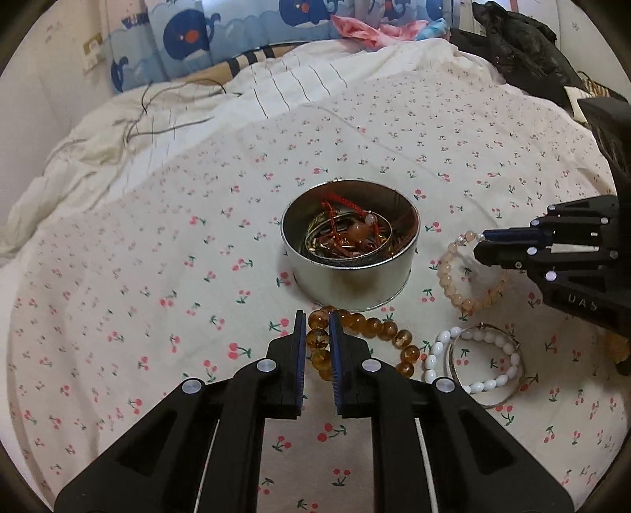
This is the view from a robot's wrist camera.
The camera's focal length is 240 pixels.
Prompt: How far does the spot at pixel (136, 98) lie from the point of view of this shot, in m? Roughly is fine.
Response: 0.55 m

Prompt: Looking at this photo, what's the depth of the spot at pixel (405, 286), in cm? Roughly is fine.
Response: 17 cm

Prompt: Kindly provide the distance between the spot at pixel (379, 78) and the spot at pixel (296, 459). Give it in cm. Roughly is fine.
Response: 69 cm

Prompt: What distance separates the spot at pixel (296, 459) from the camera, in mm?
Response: 113 mm

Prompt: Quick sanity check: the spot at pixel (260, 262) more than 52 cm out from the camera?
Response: nope

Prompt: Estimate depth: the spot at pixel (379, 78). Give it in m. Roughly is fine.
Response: 0.46 m

